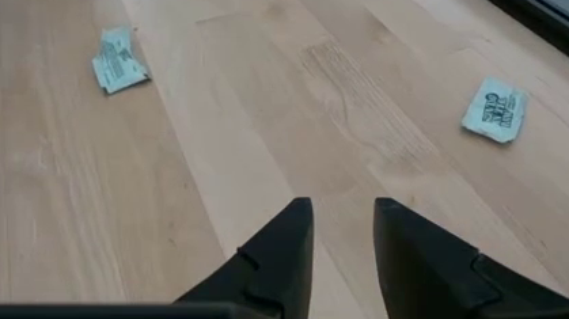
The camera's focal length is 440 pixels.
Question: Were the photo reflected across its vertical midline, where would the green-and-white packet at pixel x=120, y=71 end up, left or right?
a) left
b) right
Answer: b

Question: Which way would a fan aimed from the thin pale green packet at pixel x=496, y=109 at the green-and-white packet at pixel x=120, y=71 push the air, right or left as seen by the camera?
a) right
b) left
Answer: b

